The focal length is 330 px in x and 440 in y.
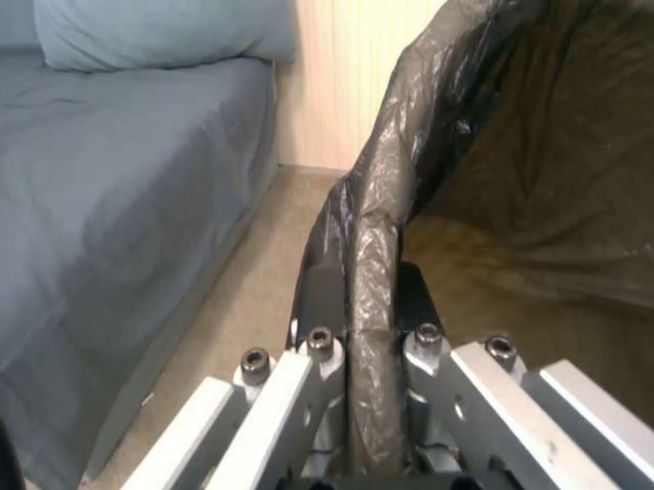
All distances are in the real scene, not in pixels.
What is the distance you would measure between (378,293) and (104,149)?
0.606m

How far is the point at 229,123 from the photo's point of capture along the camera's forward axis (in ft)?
2.277

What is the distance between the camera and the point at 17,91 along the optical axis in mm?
755

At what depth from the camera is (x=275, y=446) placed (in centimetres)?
7.1

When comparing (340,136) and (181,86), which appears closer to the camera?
(181,86)

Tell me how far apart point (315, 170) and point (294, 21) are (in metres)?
0.330

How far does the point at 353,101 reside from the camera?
3.040 ft

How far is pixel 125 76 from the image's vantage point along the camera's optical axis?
30.66 inches

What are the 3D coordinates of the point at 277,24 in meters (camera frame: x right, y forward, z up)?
(-0.118, 0.807, 0.393)

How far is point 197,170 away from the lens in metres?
0.610

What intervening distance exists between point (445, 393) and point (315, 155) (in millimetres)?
984

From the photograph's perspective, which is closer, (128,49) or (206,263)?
(206,263)

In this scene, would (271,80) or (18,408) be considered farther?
(271,80)

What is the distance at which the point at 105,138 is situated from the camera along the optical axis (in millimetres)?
582

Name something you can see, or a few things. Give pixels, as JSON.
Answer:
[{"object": "trash bin", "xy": [532, 157]}]

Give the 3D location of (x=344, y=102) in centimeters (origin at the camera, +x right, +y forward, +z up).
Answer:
(4.9, 93.5, 29.3)

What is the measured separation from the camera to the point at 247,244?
2.844 ft

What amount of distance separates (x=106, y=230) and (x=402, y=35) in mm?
695
